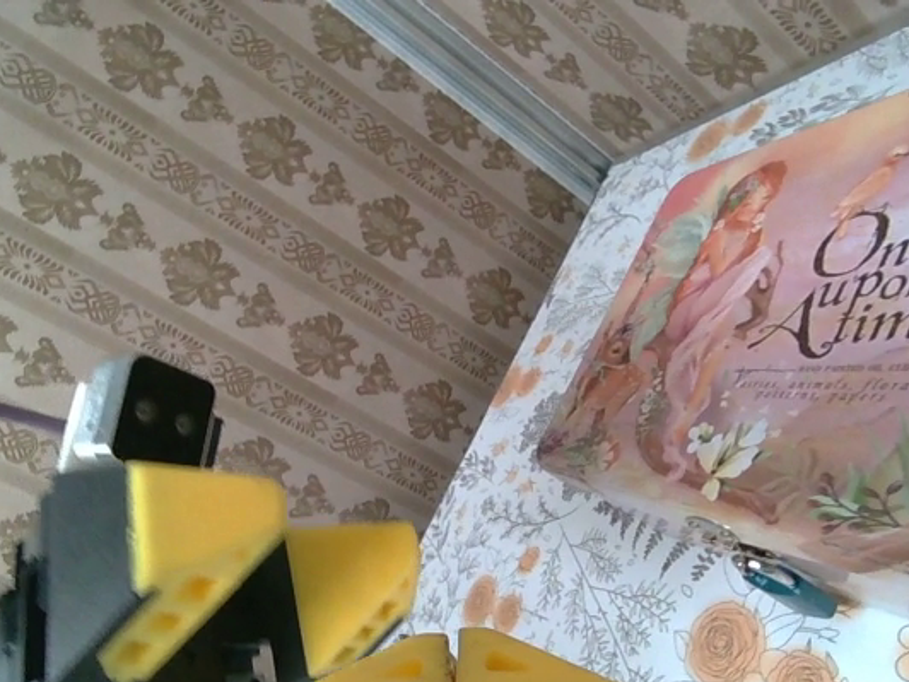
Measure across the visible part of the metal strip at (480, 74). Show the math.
True size: about 5.4 cm
Edge pixels: (459, 102), (493, 59)
Size in the image = sqrt((493 - 459)^2 + (102 - 59)^2) = 55 px
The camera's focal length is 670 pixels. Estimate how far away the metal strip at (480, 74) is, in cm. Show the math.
Distance = focal length * true size / size in the image = 670 * 5.4 / 55 = 65.8 cm
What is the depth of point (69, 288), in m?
0.591
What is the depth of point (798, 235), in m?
0.259
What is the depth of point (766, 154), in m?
0.303
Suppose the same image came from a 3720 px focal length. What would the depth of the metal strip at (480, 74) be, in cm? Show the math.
Distance = focal length * true size / size in the image = 3720 * 5.4 / 55 = 365.2 cm
